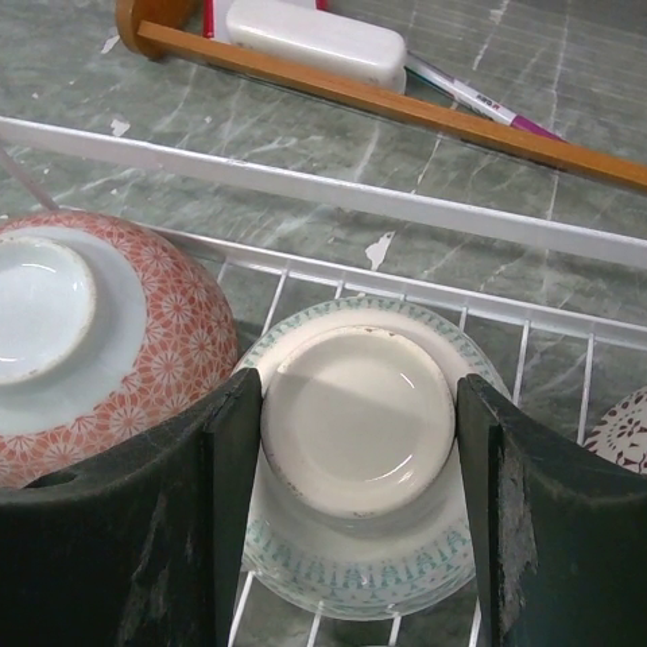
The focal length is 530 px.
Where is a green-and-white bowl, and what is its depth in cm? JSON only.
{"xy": [347, 546], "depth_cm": 14.3}
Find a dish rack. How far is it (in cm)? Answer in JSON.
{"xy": [481, 216], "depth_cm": 16.5}
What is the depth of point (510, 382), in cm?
25.5
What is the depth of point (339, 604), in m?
0.15
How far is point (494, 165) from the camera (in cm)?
30.3
